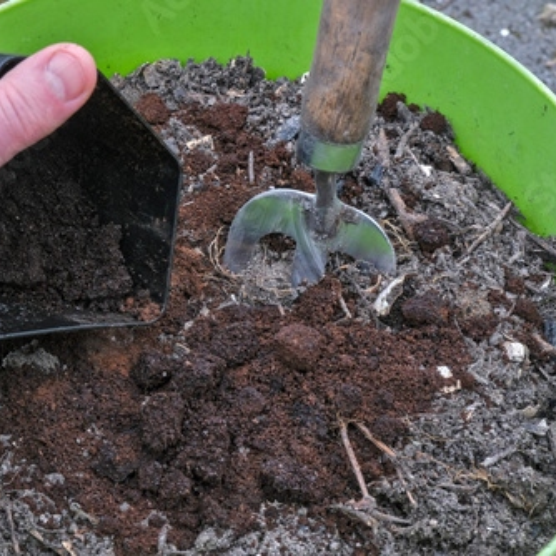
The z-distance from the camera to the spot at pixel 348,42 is 43.9cm.
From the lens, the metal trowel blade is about 53.0cm away.
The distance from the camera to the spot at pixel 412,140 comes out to 58.2cm.
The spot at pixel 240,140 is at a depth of 57.8cm.
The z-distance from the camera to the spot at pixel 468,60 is 56.7cm.
